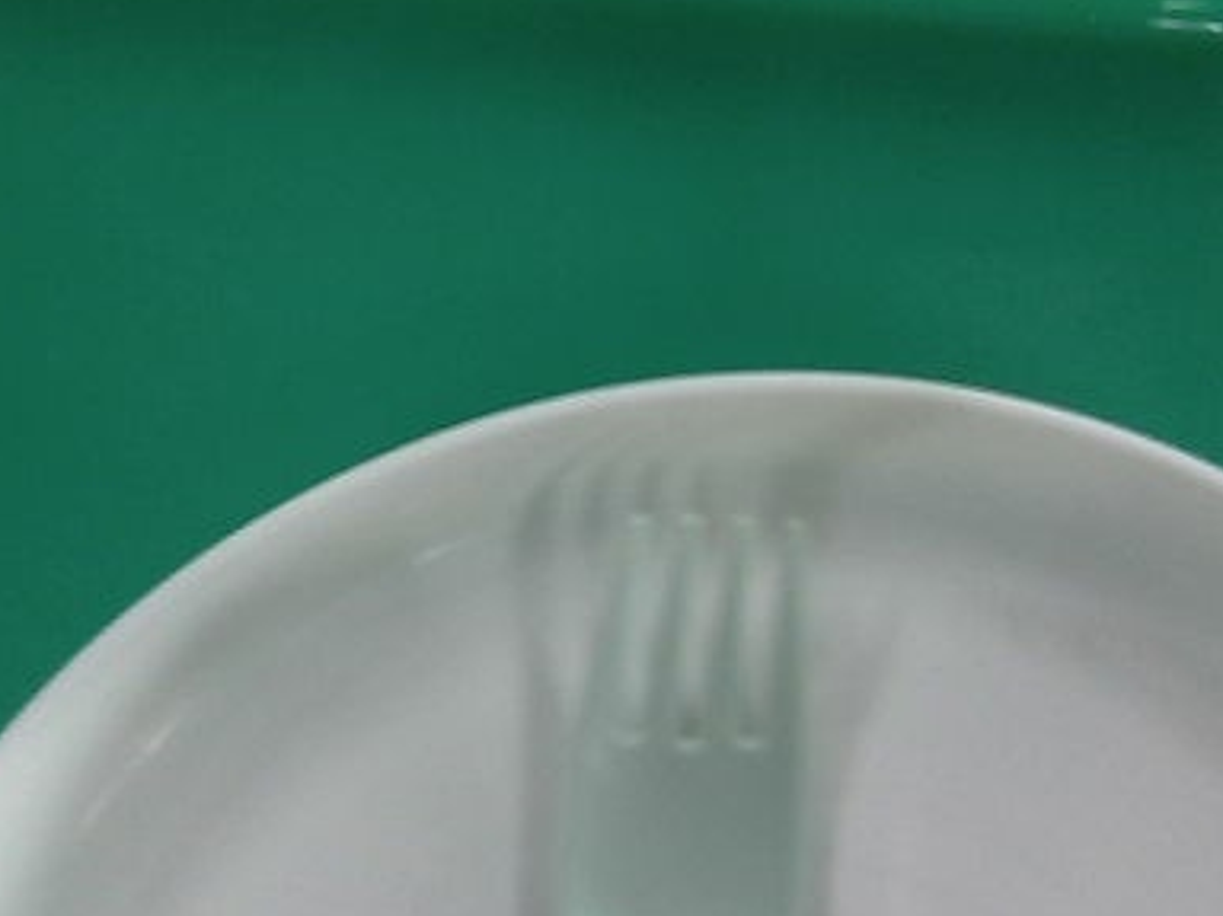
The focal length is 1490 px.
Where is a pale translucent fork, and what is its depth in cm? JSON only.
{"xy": [681, 850], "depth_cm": 15.1}
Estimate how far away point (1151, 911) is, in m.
0.151
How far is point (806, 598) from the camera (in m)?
0.152
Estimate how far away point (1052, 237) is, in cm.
15.8
